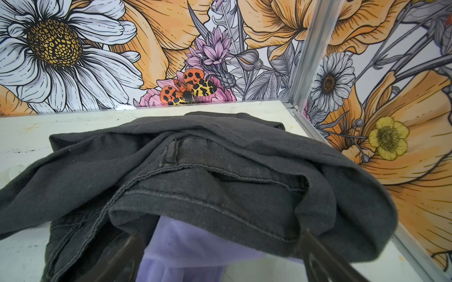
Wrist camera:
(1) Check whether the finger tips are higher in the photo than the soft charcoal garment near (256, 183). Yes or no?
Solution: no
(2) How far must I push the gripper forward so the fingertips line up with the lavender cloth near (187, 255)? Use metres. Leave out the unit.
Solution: 0.017
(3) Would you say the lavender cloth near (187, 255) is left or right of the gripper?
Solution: left
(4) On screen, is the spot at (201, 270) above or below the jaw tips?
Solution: below
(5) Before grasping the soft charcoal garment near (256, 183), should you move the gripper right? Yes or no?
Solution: yes
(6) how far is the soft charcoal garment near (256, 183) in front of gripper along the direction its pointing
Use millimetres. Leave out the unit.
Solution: 51
